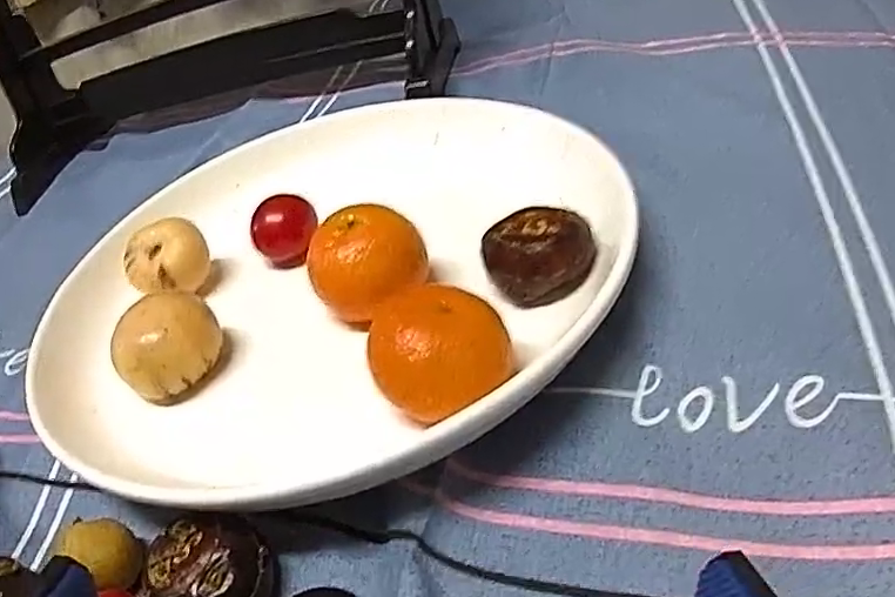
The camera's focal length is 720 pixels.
A mislabeled point sits on the cherry tomato at (283, 222) although it was supposed to mark the dark brown fruit at (538, 254). Is the mistake an offset to the left or right? left
Looking at a see-through print of this image from the printed side, is the dark brown fruit at (538, 254) to the right or left of the cherry tomato at (283, 222)? right
Right or left: which direction should I push the white plate at (290, 423) to close its gap with the photo's centre line? right
